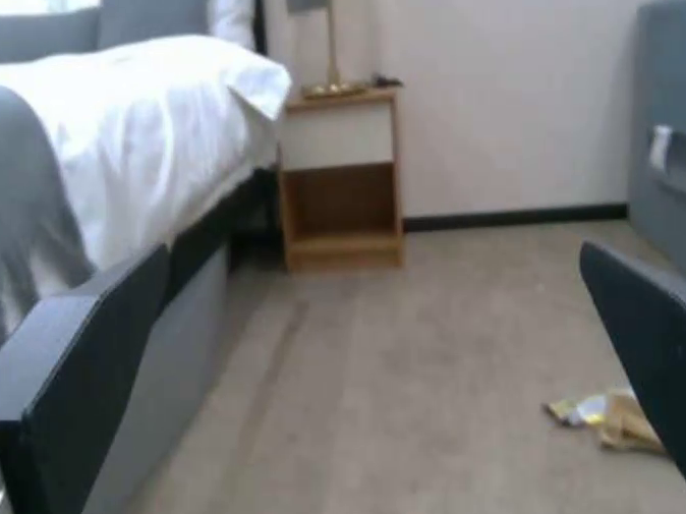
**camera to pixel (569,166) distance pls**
184 centimeters

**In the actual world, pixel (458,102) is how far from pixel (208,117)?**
104 centimeters

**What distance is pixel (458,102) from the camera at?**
184 centimeters

